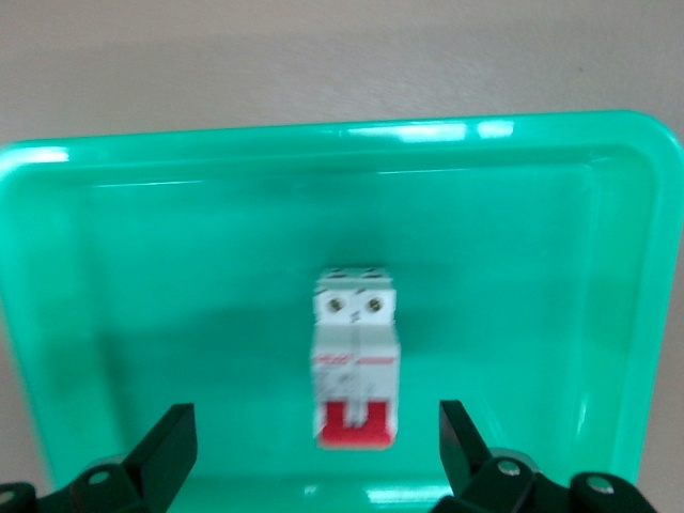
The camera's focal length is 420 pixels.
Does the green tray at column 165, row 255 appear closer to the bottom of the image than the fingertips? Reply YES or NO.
NO.
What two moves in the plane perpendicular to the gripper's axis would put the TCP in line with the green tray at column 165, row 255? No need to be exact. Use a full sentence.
It's 88 mm to the left and 53 mm up in the gripper's frame.
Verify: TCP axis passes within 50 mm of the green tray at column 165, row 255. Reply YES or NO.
NO
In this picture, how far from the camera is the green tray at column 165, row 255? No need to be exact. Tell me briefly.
Maybe 228 mm.
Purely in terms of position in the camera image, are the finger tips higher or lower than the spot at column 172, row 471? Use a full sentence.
The finger tips are higher in the camera image.
